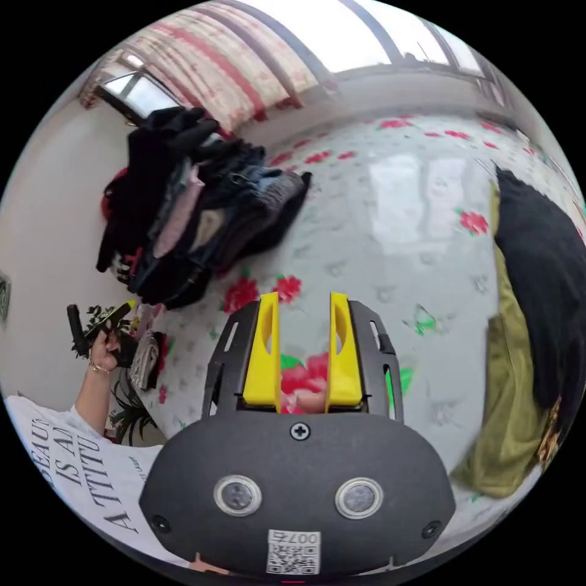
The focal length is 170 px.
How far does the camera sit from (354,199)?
435 mm

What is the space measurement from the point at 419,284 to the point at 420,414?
0.22 m

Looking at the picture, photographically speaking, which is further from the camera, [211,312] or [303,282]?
[211,312]

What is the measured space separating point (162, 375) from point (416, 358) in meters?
0.87

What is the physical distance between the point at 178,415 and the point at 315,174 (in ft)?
3.50

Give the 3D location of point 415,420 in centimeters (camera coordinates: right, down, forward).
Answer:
(18.4, 18.4, 18.1)

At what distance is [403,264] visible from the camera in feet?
0.97

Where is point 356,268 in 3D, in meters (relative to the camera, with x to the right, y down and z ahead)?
(0.132, -0.065, 0.344)

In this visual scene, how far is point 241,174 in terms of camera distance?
342 millimetres

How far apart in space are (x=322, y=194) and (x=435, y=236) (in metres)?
0.39

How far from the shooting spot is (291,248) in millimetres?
472

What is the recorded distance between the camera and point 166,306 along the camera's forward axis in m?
0.71

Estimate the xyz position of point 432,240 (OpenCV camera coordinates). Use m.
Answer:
(0.289, -0.122, 0.277)

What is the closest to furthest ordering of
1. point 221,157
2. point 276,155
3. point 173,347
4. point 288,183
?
point 221,157, point 288,183, point 173,347, point 276,155

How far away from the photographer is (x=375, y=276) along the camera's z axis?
31.6 centimetres

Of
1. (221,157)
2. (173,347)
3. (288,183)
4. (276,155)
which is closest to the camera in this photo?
(221,157)

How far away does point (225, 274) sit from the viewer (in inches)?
23.36

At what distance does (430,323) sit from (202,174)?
549 millimetres

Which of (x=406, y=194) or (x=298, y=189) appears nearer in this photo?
(x=406, y=194)

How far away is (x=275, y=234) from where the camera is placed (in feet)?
1.56

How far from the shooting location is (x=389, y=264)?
311mm

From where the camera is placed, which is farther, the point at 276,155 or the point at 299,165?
the point at 276,155

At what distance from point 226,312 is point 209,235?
0.796ft
